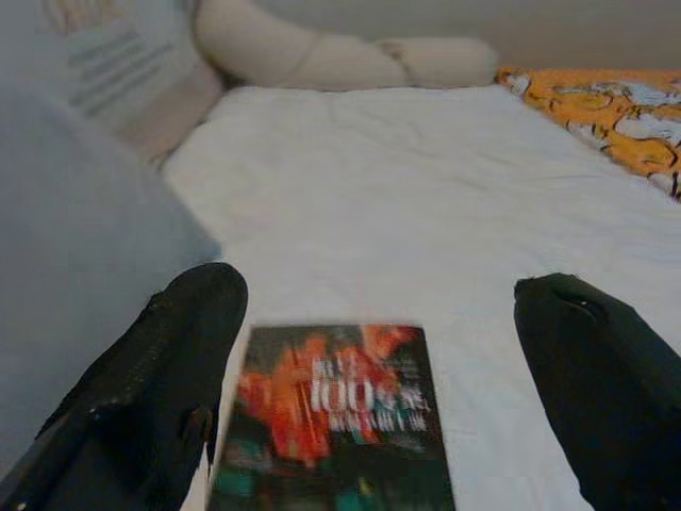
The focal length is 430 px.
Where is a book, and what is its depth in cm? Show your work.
Pixel: (335, 421)
Endpoints: (230, 417), (439, 417)
Apparent size = 439 − 230 = 209 px
Actual size ≈ 14.5 cm
Depth = focal length × actual size / apparent size = 430 × 14.5 / 209 = 29.8 cm
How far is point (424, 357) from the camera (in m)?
0.35
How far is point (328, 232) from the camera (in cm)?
50.7
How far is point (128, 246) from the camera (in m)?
0.30
